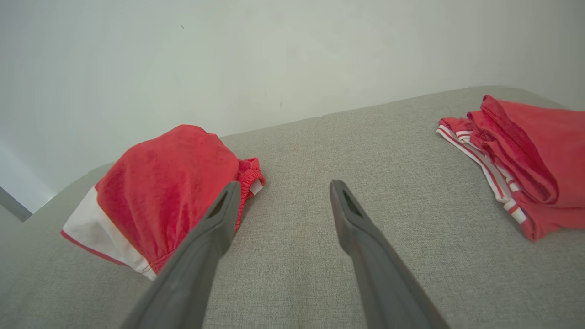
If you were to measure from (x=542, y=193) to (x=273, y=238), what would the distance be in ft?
0.755

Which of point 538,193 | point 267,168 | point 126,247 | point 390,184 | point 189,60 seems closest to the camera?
point 538,193

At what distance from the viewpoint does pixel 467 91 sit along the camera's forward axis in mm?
401

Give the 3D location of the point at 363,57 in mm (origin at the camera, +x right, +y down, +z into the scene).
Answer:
(166, -298, 527)

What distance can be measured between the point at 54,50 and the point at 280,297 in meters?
0.908

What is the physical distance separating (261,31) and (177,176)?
1.504 feet

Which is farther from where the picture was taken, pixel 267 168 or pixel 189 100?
pixel 189 100

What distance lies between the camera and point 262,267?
20.9 cm

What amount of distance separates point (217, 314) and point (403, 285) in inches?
7.11

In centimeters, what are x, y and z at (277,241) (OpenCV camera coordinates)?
(-1.6, 6.0, 22.5)

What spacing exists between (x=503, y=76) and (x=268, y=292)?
2.318ft

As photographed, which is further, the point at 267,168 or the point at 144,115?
the point at 144,115

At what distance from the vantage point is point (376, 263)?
0.069 meters

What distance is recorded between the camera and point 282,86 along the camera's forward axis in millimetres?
584

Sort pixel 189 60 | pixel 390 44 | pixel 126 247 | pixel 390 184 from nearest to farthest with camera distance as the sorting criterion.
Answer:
pixel 126 247 → pixel 390 184 → pixel 390 44 → pixel 189 60

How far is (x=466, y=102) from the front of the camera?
1.165 feet

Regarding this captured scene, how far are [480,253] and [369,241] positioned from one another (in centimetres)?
15.6

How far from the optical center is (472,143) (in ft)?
0.792

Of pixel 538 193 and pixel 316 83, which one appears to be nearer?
pixel 538 193

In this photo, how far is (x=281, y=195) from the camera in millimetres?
270

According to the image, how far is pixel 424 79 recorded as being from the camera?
21.15 inches

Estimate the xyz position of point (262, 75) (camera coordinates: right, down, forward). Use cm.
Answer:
(-8.1, -27.7, 57.3)

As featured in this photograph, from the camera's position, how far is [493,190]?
201 millimetres
